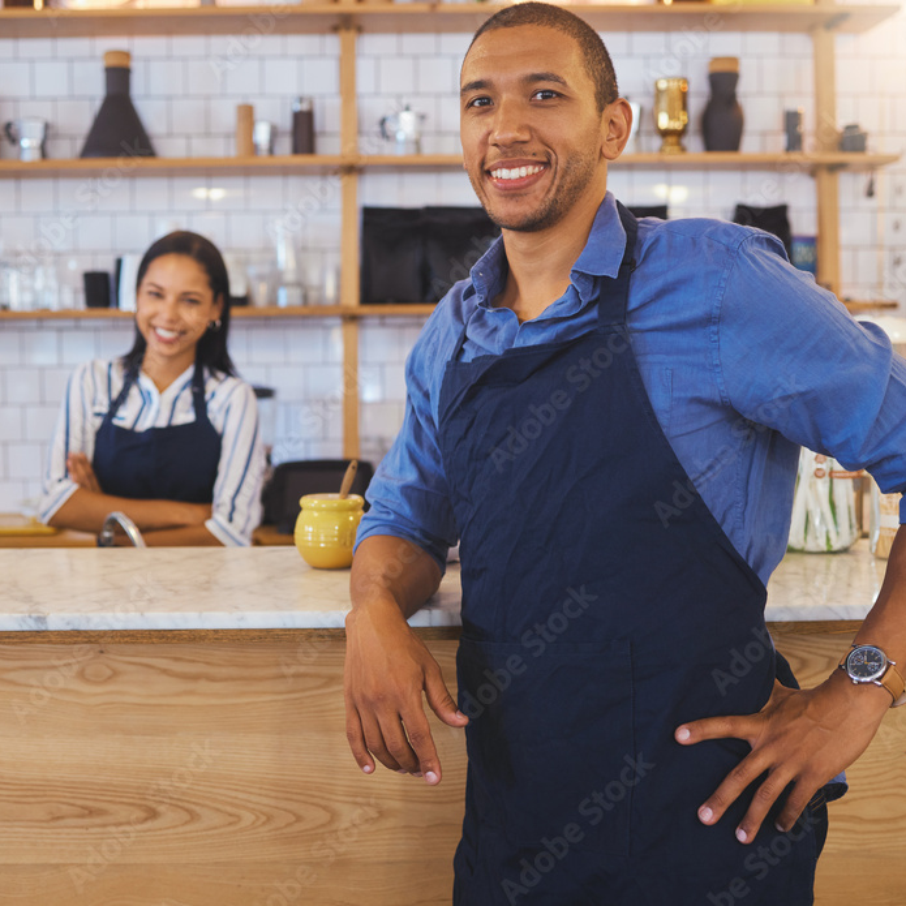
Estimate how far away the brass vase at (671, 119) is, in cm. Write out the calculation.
Edge pixels: (670, 77), (672, 154)
True size ~ 28.7 cm
Apparent size = sqrt((672 - 670)**2 + (154 - 77)**2) = 77 px
Focal length ~ 1050 px
Depth = focal length * true size / apparent size = 1050 * 28.7 / 77 = 391.4 cm
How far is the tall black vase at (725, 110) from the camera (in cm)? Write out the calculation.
Edge pixels: (722, 57), (722, 151)
True size ~ 35.1 cm
Apparent size = 151 - 57 = 94 px
Depth = focal length * true size / apparent size = 1050 * 35.1 / 94 = 392.1 cm
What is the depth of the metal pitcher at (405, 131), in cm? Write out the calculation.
Edge pixels: (404, 104), (403, 154)
True size ~ 18.6 cm
Apparent size = sqrt((404 - 403)**2 + (154 - 104)**2) = 50 px
Depth = focal length * true size / apparent size = 1050 * 18.6 / 50 = 390.6 cm
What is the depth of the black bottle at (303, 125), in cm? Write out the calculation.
Edge pixels: (303, 96), (303, 154)
True size ~ 21.8 cm
Apparent size = 154 - 96 = 58 px
Depth = focal length * true size / apparent size = 1050 * 21.8 / 58 = 394.7 cm
